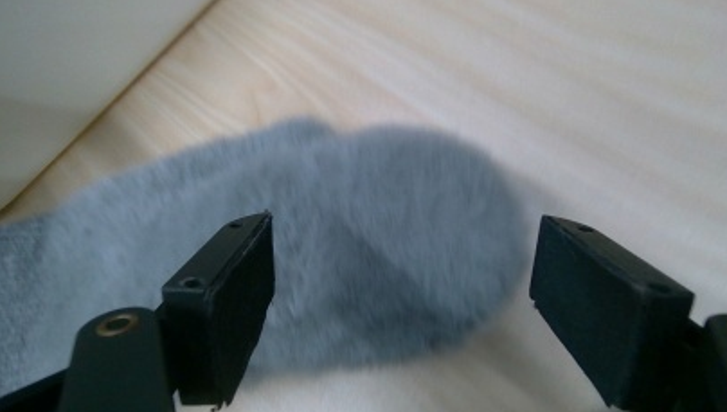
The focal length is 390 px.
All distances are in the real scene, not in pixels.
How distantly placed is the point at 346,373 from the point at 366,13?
7.54 inches

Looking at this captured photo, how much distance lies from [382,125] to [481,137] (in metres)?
0.05

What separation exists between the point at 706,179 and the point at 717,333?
12.1cm

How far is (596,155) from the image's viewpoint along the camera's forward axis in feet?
0.53

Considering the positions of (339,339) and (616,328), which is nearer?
(616,328)

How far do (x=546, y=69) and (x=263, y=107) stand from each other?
147 mm

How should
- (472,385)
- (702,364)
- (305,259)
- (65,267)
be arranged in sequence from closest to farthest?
(702,364) → (472,385) → (305,259) → (65,267)

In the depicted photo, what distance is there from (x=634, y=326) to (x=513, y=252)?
9.2 centimetres

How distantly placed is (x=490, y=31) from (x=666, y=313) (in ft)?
0.56

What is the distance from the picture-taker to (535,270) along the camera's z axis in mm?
106

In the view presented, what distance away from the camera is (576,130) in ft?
0.55

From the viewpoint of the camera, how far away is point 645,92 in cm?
16.6

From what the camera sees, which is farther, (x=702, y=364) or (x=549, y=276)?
(x=549, y=276)

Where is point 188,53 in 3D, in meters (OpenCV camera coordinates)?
(-0.115, -0.100, 0.255)

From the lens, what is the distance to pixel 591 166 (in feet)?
0.53

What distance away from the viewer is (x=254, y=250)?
8.8cm

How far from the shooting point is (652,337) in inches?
2.59

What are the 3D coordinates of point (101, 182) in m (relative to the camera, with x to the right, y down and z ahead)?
(-0.151, -0.013, 0.225)

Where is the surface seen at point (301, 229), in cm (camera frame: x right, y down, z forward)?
(-2.8, 1.1, 17.7)

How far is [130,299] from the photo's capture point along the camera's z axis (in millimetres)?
192

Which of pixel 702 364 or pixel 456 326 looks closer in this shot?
pixel 702 364

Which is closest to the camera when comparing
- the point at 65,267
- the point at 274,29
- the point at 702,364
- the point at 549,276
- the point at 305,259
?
the point at 702,364

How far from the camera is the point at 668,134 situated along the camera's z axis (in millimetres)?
158
